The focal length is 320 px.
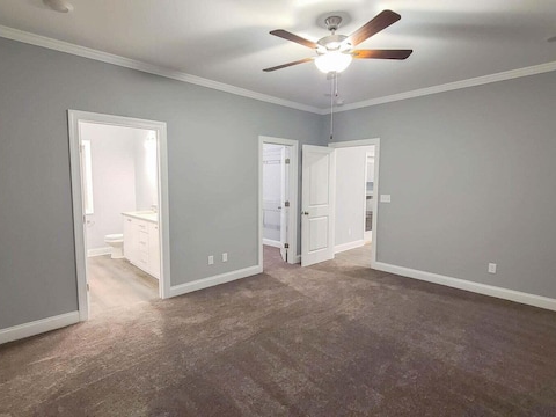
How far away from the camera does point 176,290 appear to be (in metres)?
3.79

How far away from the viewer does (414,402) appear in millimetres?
2113

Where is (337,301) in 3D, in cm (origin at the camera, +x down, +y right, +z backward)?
(110, 69, -377)

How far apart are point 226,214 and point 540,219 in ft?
12.0

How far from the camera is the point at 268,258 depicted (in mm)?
5611

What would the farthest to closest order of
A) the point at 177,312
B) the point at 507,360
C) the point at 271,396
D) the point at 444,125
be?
the point at 444,125 > the point at 177,312 > the point at 507,360 > the point at 271,396

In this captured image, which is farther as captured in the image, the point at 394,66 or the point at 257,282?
the point at 257,282

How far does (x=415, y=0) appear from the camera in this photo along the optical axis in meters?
2.21

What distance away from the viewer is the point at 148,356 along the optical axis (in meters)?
2.54

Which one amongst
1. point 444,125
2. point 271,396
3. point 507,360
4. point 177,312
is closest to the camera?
point 271,396

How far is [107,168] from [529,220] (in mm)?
6560

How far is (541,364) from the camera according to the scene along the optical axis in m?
2.60

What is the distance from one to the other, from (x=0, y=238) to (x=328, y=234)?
446 centimetres

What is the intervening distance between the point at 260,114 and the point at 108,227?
148 inches

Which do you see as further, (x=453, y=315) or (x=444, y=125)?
(x=444, y=125)

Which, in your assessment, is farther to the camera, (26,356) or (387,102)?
(387,102)

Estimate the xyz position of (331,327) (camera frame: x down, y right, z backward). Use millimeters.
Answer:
(1160, 517, -3132)

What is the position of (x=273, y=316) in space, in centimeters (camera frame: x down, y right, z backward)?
(113, -5, -332)

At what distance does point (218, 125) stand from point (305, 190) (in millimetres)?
1827

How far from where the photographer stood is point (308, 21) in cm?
248

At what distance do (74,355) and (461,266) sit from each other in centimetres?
443

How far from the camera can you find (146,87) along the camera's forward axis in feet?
11.1

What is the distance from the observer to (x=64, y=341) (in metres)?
2.70
